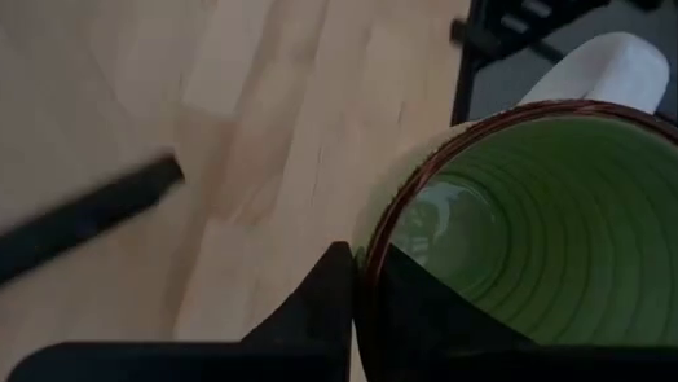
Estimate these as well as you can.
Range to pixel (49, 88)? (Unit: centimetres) 15.9 cm or so.
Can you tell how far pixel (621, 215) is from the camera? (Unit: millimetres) 116 mm from the camera.
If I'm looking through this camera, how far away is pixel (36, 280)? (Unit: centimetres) That's 26.3 cm.
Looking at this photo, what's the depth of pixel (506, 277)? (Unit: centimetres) Roughly 14.9 cm.
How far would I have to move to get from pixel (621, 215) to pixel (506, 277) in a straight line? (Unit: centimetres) I get 4.5 cm.
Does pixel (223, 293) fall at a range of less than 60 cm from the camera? Yes.
